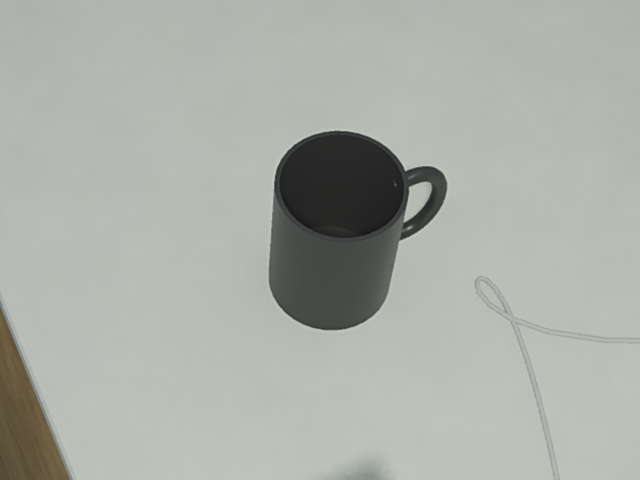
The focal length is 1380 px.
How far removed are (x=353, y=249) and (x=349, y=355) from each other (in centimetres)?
9.8

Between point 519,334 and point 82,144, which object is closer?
point 519,334

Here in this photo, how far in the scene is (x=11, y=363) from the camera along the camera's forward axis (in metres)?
1.56

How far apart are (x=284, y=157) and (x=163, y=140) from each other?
157 mm

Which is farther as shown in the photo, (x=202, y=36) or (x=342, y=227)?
(x=202, y=36)

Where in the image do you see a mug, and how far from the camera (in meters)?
[341,205], 0.883 meters

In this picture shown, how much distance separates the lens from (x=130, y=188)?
3.003 ft

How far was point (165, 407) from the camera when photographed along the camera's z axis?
0.83m

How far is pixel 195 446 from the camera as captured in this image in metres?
0.82

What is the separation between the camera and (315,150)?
828 mm

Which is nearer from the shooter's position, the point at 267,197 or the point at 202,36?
the point at 267,197

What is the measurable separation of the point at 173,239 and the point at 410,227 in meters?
0.15

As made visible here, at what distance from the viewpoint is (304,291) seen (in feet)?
2.74

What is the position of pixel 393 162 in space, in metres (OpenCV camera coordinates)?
(0.043, -0.046, 0.814)

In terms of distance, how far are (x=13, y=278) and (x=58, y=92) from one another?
5.94 inches

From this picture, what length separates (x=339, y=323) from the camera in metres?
0.86

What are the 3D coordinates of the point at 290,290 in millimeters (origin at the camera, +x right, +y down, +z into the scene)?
(-18, 31, 845)

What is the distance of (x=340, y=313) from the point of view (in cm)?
85.0
